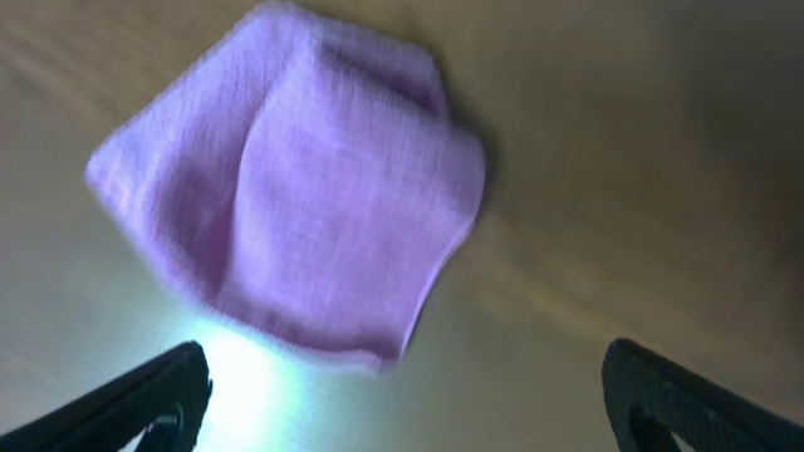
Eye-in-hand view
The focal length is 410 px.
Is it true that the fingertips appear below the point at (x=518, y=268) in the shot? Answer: Yes
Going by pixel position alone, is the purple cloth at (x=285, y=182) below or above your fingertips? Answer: Above
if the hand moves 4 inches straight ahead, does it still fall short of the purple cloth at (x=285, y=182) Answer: Yes
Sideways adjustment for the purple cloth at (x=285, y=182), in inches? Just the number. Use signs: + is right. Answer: -2.6
